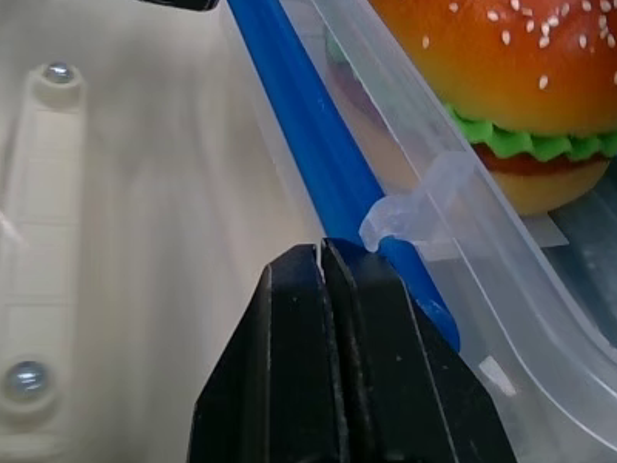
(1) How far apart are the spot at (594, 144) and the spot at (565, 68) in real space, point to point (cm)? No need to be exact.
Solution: 3 cm
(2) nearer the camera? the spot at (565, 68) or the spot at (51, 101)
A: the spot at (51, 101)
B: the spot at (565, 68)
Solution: B
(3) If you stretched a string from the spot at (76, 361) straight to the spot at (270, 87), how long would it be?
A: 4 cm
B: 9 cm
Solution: B
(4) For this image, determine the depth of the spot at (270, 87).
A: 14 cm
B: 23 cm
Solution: A
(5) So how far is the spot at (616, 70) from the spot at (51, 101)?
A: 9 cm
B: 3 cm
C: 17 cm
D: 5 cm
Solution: C
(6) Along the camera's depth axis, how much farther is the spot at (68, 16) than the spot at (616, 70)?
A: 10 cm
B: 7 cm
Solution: A
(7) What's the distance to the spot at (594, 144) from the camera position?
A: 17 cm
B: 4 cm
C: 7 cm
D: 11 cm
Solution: A
